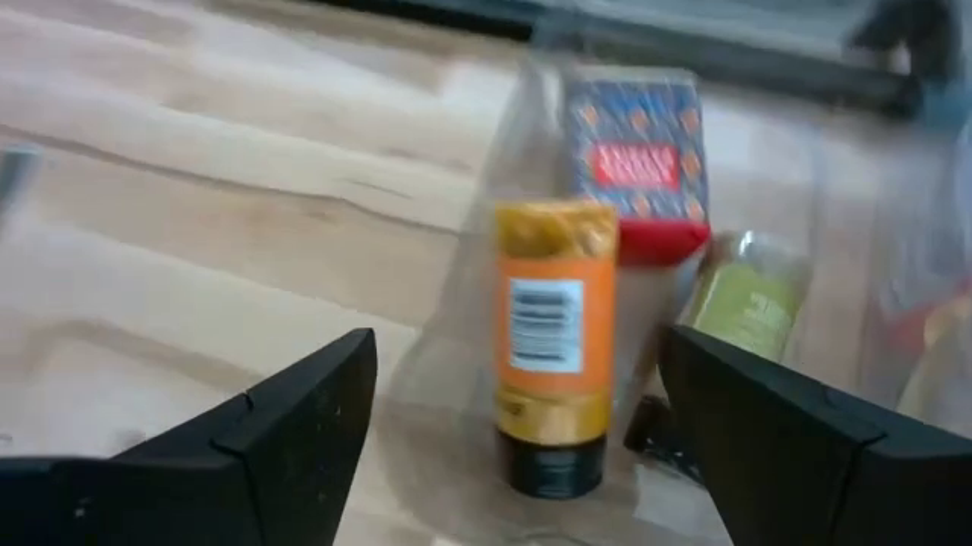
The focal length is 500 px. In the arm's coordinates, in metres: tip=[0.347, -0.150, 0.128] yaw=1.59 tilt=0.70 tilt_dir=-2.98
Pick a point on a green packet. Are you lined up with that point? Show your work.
Green packet: at (741, 304)
Going straight down, the gripper lands at: (535, 390)
Offset right in the image: about 0.087 m
Offset up in the image: about 0.036 m
Image right, in the arm's axes = (cos(yaw), sin(yaw)) = (cos(1.59), sin(1.59)) = (-0.019, 1.000)
Image up, in the arm's axes = (-sin(yaw), cos(yaw)) = (-1.000, -0.019)
Move = offset right * image right + offset up * image up = 0.087 * (-0.019, 1.000) + 0.036 * (-1.000, -0.019) = (-0.038, 0.086) m
Target = tip + move = (0.347, -0.150) + (-0.038, 0.086) = (0.309, -0.064) m
Distance to move = sqrt((-0.038)^2 + 0.086^2) = 0.094 m
Lined up (within 0.02 m)? 0.094 >= 0.02, so no
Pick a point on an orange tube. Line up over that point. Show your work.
Orange tube: at (555, 342)
Going straight down, the gripper lands at: (535, 390)
Offset right in the image: about 0.007 m
Offset up in the image: about 0.016 m
Image right, in the arm's axes = (cos(yaw), sin(yaw)) = (cos(1.59), sin(1.59)) = (-0.019, 1.000)
Image up, in the arm's axes = (-sin(yaw), cos(yaw)) = (-1.000, -0.019)
Move = offset right * image right + offset up * image up = 0.007 * (-0.019, 1.000) + 0.016 * (-1.000, -0.019) = (-0.016, 0.007) m
Target = tip + move = (0.347, -0.150) + (-0.016, 0.007) = (0.331, -0.143) m
Distance to move = sqrt((-0.016)^2 + 0.007^2) = 0.017 m
Already lined up (within 0.02 m)? 0.017 < 0.02, so yes
